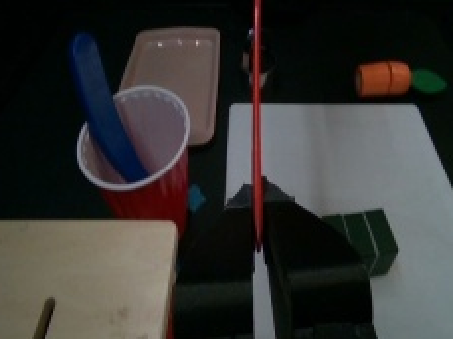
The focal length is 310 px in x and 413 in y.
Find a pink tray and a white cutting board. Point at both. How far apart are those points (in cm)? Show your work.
Pink tray: at (184, 62), depth ≈ 53.2 cm
White cutting board: at (438, 306), depth ≈ 29.9 cm
Gap across the image ≈ 37.4 cm
Depth gap = 53.2 - 29.9 = 23.3 cm
Distance = √(gap across the image² + depth gap²) = √(37.4² + 23.3²) = 44.1 cm
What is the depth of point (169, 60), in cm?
53.6
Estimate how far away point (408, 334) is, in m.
0.28
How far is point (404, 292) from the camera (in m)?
0.31
